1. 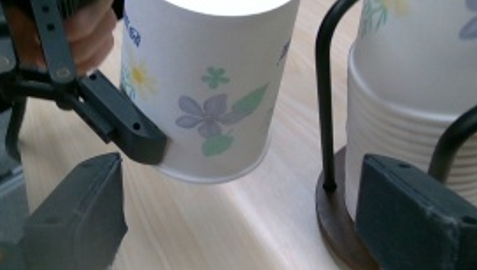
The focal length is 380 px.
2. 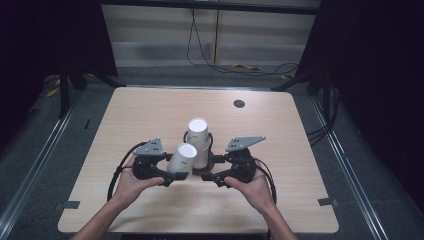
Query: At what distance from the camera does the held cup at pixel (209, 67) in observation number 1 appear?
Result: I'd say 11.6 cm.
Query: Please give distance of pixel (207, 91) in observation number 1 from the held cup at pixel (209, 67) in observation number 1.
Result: Roughly 0.9 cm in a straight line.
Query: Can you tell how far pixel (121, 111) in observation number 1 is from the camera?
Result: Roughly 13.8 cm.
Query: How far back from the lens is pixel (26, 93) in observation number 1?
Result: It's about 14.3 cm away.
